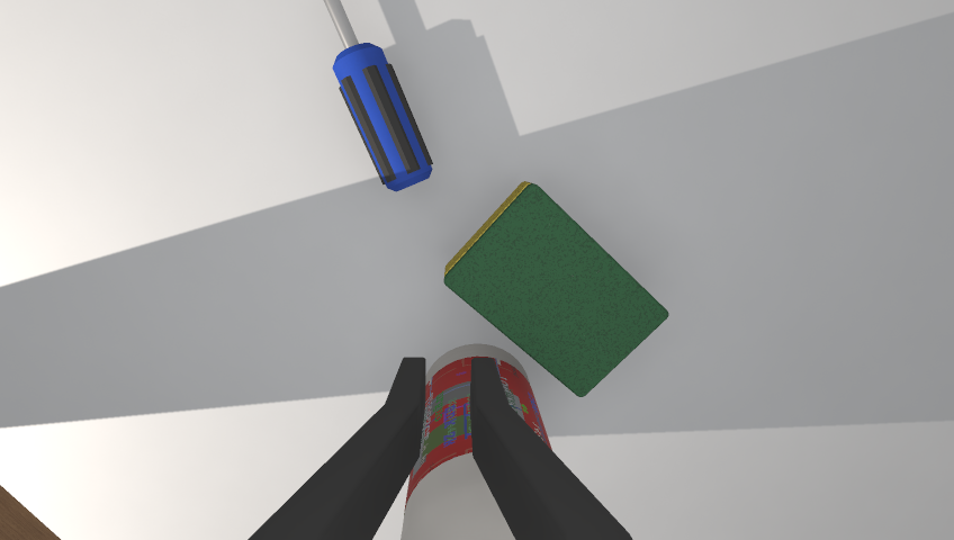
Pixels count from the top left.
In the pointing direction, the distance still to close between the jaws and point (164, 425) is 7.5 cm.
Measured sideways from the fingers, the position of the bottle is 0.1 cm to the left.
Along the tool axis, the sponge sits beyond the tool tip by 5.1 cm.
